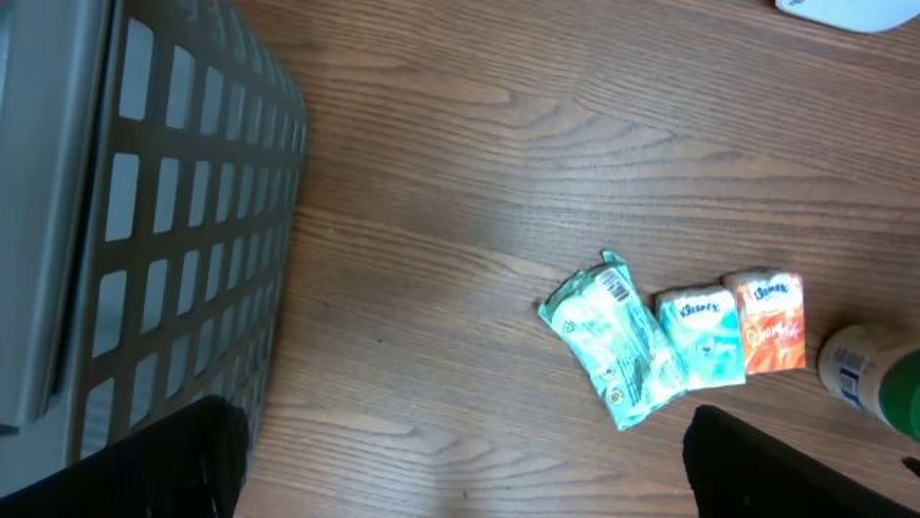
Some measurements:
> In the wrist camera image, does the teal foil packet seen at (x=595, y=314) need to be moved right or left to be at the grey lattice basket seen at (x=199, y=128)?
left
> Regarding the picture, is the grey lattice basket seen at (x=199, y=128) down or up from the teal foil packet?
up
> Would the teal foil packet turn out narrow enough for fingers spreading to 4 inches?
yes
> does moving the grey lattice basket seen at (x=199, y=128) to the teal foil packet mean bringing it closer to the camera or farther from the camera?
farther
